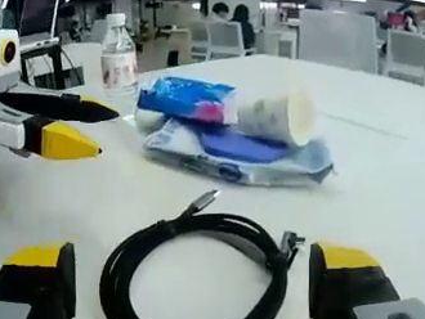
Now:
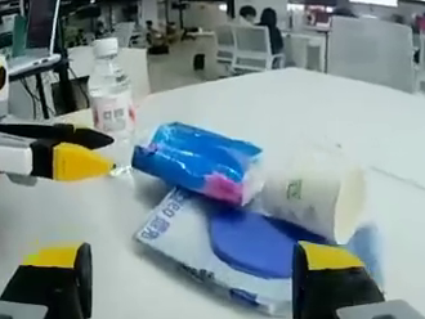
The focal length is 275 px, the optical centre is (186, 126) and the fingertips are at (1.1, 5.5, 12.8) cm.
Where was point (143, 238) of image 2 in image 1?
[152, 145]
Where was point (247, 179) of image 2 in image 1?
[226, 105]
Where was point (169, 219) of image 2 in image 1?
[170, 134]
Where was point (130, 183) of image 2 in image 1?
[133, 125]
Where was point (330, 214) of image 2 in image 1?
[285, 117]
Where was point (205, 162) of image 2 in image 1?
[195, 97]
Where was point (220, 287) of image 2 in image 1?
[212, 166]
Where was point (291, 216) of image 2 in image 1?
[260, 128]
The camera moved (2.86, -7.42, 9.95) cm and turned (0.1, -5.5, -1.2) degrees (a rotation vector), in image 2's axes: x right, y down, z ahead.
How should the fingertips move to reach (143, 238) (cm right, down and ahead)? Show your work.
Same point in image 1: (152, 145)
Lens distortion: too large to triangulate
Depth by eye ≈ 22.2 cm
Right of the camera ≈ -3.8 cm
Down from the camera ≈ 9.8 cm
Offset = (right, down, depth) − fingertips = (-3.8, 9.8, 22.2) − (1.1, 5.5, 12.8) = (-4.9, 4.3, 9.4) cm
Between the fingers? no
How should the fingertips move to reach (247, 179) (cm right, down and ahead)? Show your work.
Same point in image 1: (226, 105)
Lens distortion: small
Without the rotation = (226, 105) rotated by (-0.1, 5.5, 1.2) degrees = (254, 106)
Disparity in y = 106 − 179 = -73 px
Pixels from centre = 106 − 126 = -20 px
Depth = (focal length × move down − pixels from centre × move ahead) / disparity = (275 × (-7.42) − (-20) × 9.95) / (-73) = (-2040.5 − (-199)) / (-73) = -1841.5 / (-73) = 25.2 cm
Right of the camera ≈ 5.7 cm
Down from the camera ≈ 5.1 cm
Offset = (right, down, depth) − fingertips = (5.7, 5.1, 25.2) − (1.1, 5.5, 12.8) = (4.6, -0.4, 12.4) cm
Between the fingers? no
